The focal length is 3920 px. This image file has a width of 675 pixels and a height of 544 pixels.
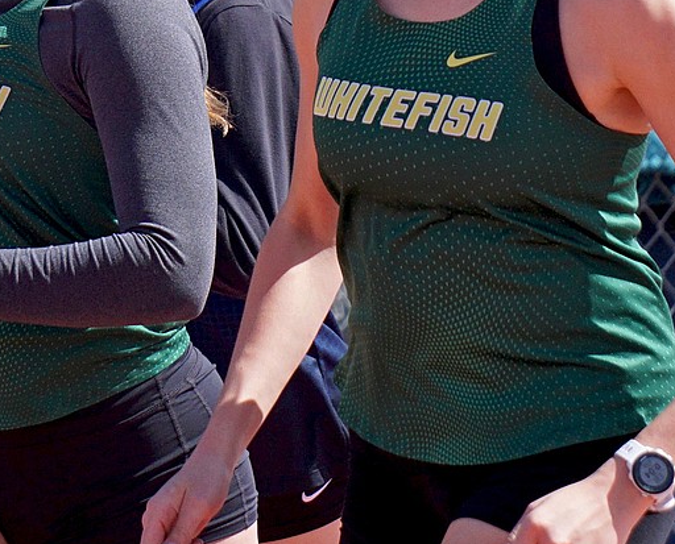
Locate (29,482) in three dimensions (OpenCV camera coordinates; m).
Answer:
(-0.46, 0.32, 5.91)

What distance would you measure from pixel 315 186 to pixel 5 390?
22.0 inches

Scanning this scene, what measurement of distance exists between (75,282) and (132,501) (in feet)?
1.71

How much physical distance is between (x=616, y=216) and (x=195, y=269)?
737 mm

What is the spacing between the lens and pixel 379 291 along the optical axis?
212 inches

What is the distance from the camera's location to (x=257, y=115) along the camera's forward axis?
7.03 meters

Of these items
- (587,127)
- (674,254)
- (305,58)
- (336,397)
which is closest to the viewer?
(587,127)

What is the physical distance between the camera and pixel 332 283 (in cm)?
597

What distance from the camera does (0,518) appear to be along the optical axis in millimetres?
5958

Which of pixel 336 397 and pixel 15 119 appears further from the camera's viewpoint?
pixel 336 397

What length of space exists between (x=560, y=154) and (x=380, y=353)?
1.68 ft

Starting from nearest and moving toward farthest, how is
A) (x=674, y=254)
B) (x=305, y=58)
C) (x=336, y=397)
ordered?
(x=305, y=58), (x=336, y=397), (x=674, y=254)

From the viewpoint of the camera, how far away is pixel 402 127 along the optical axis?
5.22 metres

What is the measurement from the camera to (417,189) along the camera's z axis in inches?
206

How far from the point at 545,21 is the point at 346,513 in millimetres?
970

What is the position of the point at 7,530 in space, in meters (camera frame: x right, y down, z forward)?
(-0.50, 0.39, 5.96)

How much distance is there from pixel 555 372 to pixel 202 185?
2.80 ft

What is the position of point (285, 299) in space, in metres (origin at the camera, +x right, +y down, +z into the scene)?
(-0.08, 0.04, 5.84)

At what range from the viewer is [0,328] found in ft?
19.3

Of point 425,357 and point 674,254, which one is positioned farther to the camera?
point 674,254

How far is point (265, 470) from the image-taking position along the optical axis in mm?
6948

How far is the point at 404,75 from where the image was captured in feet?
17.3

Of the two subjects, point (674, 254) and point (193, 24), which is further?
point (674, 254)
